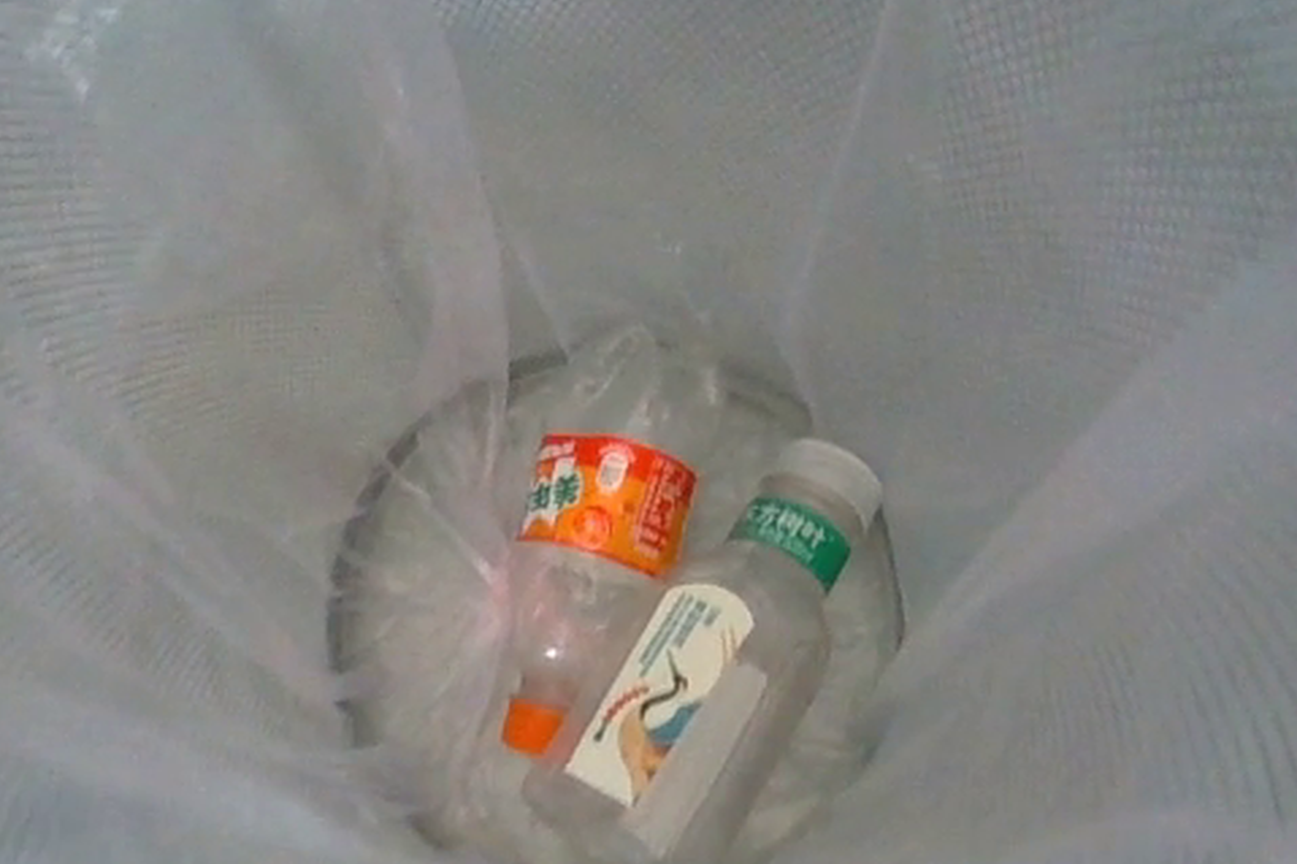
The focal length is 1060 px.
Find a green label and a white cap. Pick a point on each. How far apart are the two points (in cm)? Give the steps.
Green label: pixel (775, 521), depth ≈ 37.2 cm
White cap: pixel (819, 464), depth ≈ 38.0 cm
Gap in the image plane ≈ 2.7 cm
Depth gap = 38.0 − 37.2 = 0.8 cm
Total distance = √(gap in the image plane² + depth gap²) = √(2.7² + 0.8²) = 2.8 cm
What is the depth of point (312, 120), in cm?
25.0
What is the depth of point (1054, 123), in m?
0.20
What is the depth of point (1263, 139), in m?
0.17
